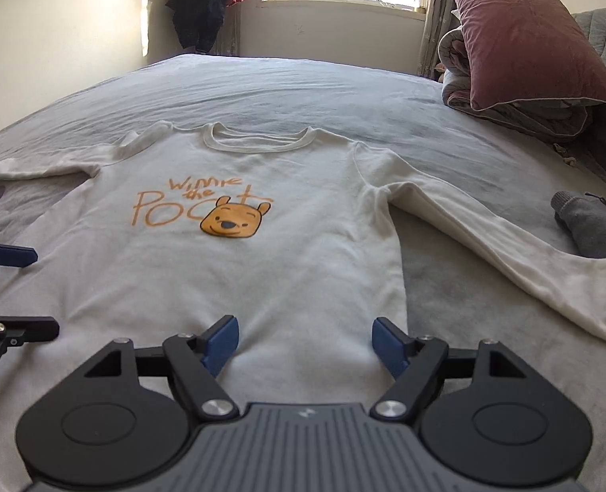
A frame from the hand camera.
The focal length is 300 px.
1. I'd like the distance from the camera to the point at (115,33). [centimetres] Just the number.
143.1
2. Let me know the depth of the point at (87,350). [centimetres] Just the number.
13.5
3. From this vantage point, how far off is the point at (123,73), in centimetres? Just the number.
170.0
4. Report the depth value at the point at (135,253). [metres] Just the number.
0.201
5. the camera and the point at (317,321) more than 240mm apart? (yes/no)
No
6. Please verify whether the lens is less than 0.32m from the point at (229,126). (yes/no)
No
